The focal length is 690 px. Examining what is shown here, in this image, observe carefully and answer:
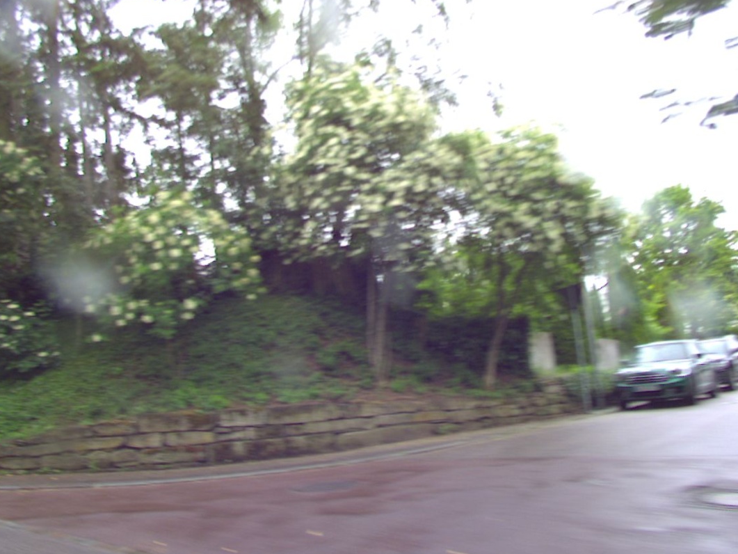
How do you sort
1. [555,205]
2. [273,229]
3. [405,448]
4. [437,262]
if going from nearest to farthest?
[405,448]
[437,262]
[555,205]
[273,229]

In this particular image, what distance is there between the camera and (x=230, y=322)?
1421cm

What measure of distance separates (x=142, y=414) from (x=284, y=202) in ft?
20.5

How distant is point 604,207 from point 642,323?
33.9ft

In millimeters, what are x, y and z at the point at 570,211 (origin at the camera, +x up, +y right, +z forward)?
(1313, 4196, 14635)

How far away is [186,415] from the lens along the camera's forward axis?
11.1m

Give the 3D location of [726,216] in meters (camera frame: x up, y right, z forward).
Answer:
(3.74, 22.99, 45.37)

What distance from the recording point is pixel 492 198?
14.4 meters

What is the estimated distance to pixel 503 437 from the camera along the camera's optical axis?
12060 millimetres

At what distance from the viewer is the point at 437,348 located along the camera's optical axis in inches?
627

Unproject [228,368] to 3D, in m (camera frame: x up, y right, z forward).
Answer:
(-1.65, -2.60, 12.70)

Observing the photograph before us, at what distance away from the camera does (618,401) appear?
16.3 m

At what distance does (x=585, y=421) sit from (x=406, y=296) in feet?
15.9

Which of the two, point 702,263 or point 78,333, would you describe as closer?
point 78,333

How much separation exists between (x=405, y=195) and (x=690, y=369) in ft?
27.6

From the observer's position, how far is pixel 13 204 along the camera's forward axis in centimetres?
1673

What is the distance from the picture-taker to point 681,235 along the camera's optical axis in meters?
42.8

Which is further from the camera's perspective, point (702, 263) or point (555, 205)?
point (702, 263)

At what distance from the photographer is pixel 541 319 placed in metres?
16.4

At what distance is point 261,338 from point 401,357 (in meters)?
3.20

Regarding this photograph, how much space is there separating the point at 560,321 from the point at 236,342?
33.8ft

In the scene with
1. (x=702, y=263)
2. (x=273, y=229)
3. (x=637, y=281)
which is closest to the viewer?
(x=273, y=229)

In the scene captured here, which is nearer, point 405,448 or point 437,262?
point 405,448
